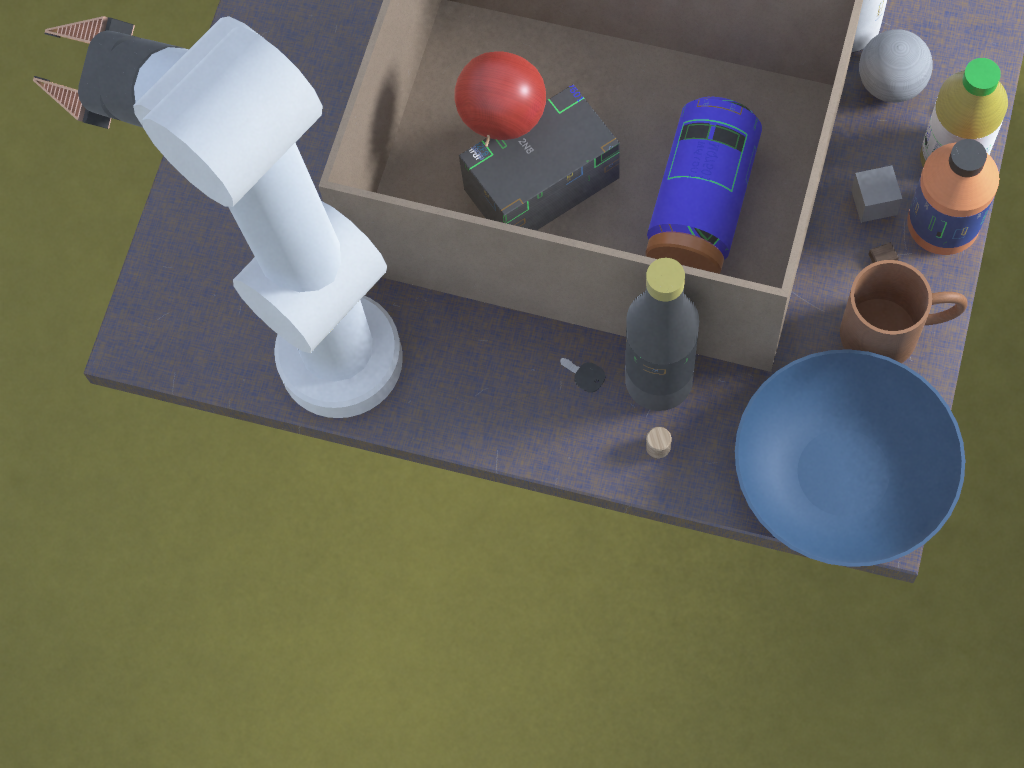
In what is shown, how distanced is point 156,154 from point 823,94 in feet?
4.098

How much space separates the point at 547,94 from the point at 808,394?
1.266ft

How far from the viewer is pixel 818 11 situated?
170.0 centimetres

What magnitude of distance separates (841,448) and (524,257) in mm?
326

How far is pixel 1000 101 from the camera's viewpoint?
5.457ft

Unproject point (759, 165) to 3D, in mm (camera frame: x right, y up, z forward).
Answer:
(229, 202, 1784)

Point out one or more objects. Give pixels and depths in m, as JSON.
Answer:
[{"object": "bottle", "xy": [953, 197], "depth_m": 1.655}, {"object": "block", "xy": [876, 193], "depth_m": 1.734}]

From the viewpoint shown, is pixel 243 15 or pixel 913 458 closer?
pixel 913 458

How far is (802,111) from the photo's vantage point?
1.801m

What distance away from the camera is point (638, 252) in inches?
69.27

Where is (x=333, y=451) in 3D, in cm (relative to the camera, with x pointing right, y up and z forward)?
(-24.0, -9.1, 259.2)

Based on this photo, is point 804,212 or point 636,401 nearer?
point 804,212

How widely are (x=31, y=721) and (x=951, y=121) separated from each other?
144.9 centimetres

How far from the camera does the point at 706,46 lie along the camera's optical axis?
5.931 ft

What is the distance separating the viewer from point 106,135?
2.777 m

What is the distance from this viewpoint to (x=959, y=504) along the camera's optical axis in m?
2.524

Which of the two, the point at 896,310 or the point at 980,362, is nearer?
the point at 896,310

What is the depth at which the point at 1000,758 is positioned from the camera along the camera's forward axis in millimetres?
2407
